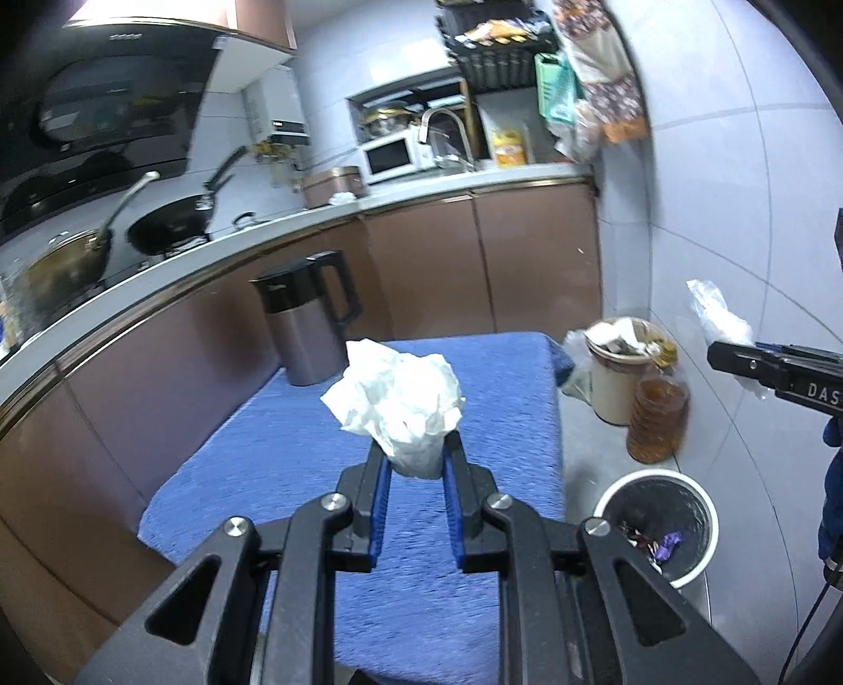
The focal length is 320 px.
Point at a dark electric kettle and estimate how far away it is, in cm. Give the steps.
Location: (305, 326)
Opposite edges: (271, 334), (359, 300)
Size in pixels = sqrt((359 - 271)^2 + (334 - 300)^2) = 94 px
Actual size: about 19.2 cm
Distance = focal length * actual size / size in pixels = 320 * 19.2 / 94 = 65.4 cm
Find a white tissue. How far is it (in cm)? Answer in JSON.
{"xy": [405, 400], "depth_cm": 12.4}
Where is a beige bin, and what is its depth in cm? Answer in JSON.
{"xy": [616, 374], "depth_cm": 80.4}
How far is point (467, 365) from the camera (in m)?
0.56
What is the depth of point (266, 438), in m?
0.50
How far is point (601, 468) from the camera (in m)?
0.78
